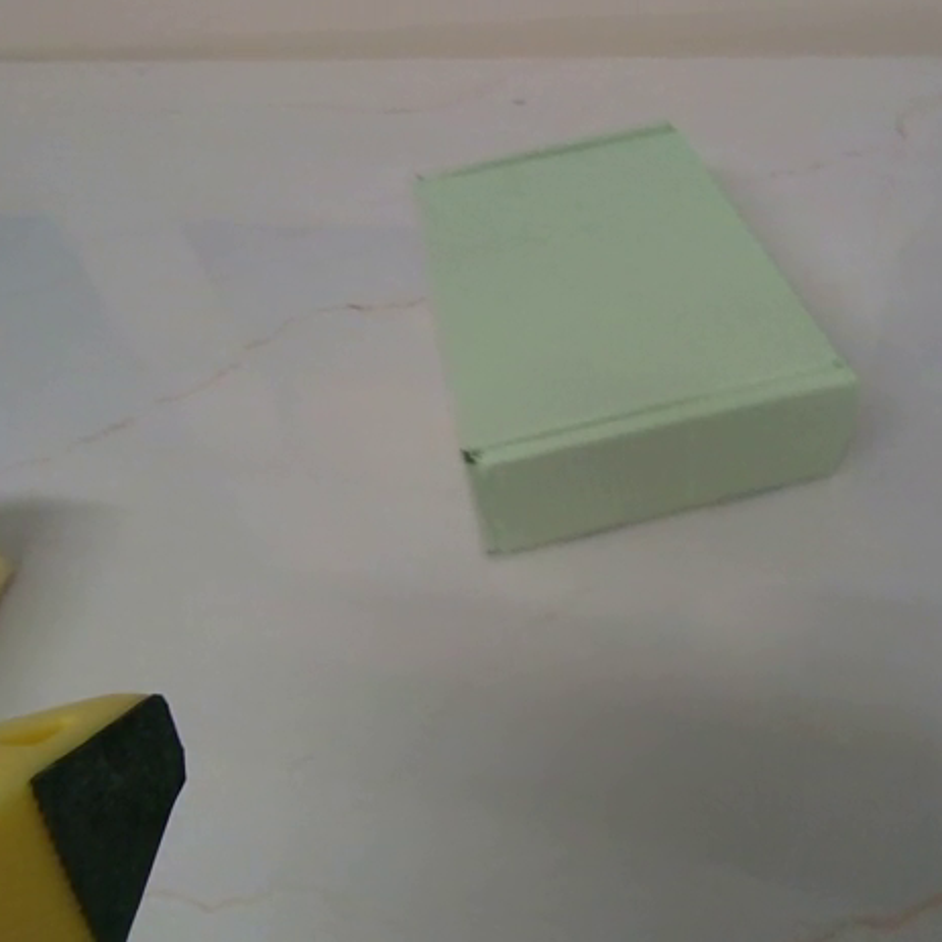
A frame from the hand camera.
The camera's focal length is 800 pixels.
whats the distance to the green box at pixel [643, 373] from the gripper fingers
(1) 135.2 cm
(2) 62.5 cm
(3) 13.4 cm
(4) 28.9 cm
(3)
